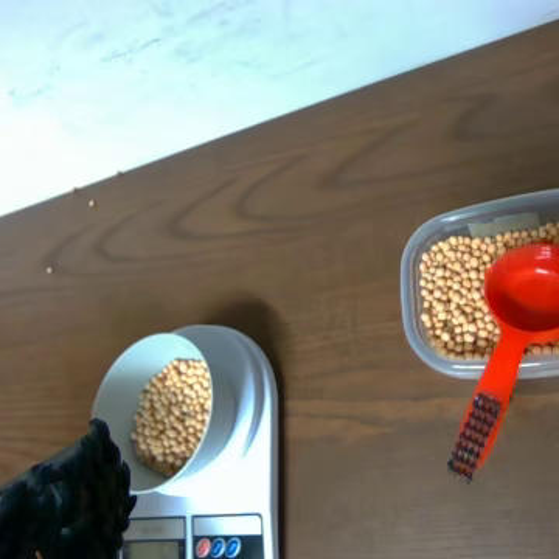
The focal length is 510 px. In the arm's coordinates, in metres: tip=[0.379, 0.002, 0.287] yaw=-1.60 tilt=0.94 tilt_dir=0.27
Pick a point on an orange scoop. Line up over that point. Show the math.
Orange scoop: pixel (538, 280)
Spot straight below the gripper: (516, 505)
Error right in the picture ≈ 0.037 m
Error up in the picture ≈ 0.133 m
Picture right, in the arm's axes = (cos(yaw), sin(yaw)) = (cos(-1.60), sin(-1.60)) = (-0.029, -1.000)
Picture up, in the arm's axes = (-sin(yaw), cos(yaw)) = (1.000, -0.029)
Move = error right × picture right + error up × picture up = 0.037 × (-0.029, -1.000) + 0.133 × (1.000, -0.029) = (0.132, -0.041) m
Target = tip + move = (0.379, 0.002) + (0.132, -0.041) = (0.511, -0.039) m
Distance to move = √(0.132² + (-0.041)²) = 0.138 m
Lined up before the move (within 0.02 m)? 0.138 ≥ 0.02, so no
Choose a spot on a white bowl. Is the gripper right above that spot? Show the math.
White bowl: pixel (162, 348)
Spot straight below the gripper: (516, 505)
Error right in the picture ≈ -0.263 m
Error up in the picture ≈ 0.118 m
Picture right, in the arm's axes = (cos(yaw), sin(yaw)) = (cos(-1.60), sin(-1.60)) = (-0.029, -1.000)
Picture up, in the arm's axes = (-sin(yaw), cos(yaw)) = (1.000, -0.029)
Move = error right × picture right + error up × picture up = -0.263 × (-0.029, -1.000) + 0.118 × (1.000, -0.029) = (0.126, 0.260) m
Target = tip + move = (0.379, 0.002) + (0.126, 0.260) = (0.505, 0.262) m
Distance to move = √(0.126² + 0.260²) = 0.289 m
Lined up (within 0.02 m)? 0.289 ≥ 0.02, so no
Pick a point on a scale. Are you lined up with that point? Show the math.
Scale: pixel (210, 519)
Spot straight below the gripper: (516, 505)
Error right in the picture ≈ -0.237 m
Error up in the picture ≈ -0.010 m
Picture right, in the arm's axes = (cos(yaw), sin(yaw)) = (cos(-1.60), sin(-1.60)) = (-0.029, -1.000)
Picture up, in the arm's axes = (-sin(yaw), cos(yaw)) = (1.000, -0.029)
Move = error right × picture right + error up × picture up = -0.237 × (-0.029, -1.000) + (-0.010) × (1.000, -0.029) = (-0.003, 0.237) m
Target = tip + move = (0.379, 0.002) + (-0.003, 0.237) = (0.376, 0.239) m
Distance to move = √((-0.003)² + 0.237²) = 0.237 m
Lined up (within 0.02 m)? 0.237 ≥ 0.02, so no
